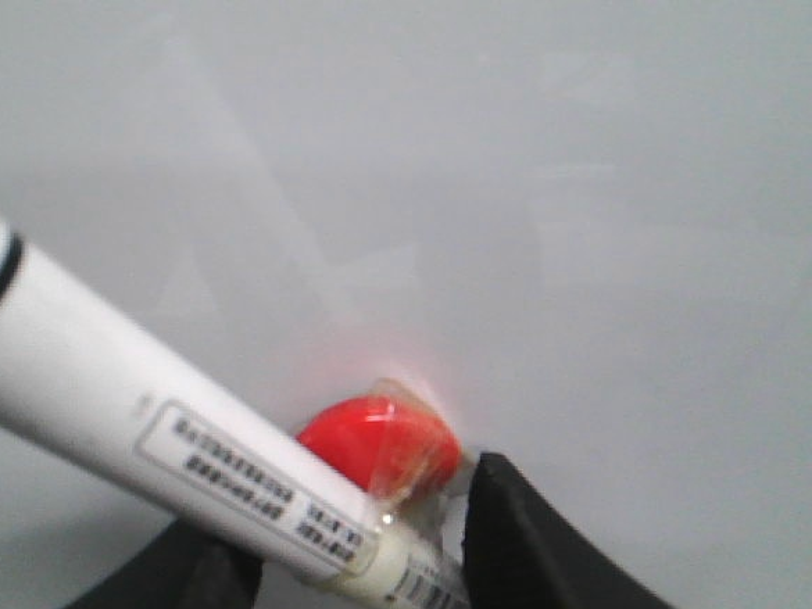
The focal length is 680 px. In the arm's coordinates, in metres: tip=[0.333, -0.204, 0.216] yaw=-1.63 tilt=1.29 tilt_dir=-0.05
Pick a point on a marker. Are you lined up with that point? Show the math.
Marker: pixel (24, 347)
Going straight down, the gripper lands at: (366, 499)
Error right in the picture: about -0.027 m
Error up in the picture: about -0.034 m (measured parallel to the ground, though from here the point appears above the landing spot)
Picture right, in the arm's axes = (cos(yaw), sin(yaw)) = (cos(-1.63), sin(-1.63)) = (-0.059, -0.998)
Picture up, in the arm's axes = (-sin(yaw), cos(yaw)) = (0.998, -0.059)
Move = error right * picture right + error up * picture up = -0.027 * (-0.059, -0.998) + (-0.034) * (0.998, -0.059) = (-0.032, 0.029) m
New position = tip + move = (0.333, -0.204) + (-0.032, 0.029) = (0.301, -0.175) m
Length of the move = sqrt((-0.032)^2 + 0.029^2) = 0.043 m
Lined up (within 0.02 m)? 0.043 >= 0.02, so no
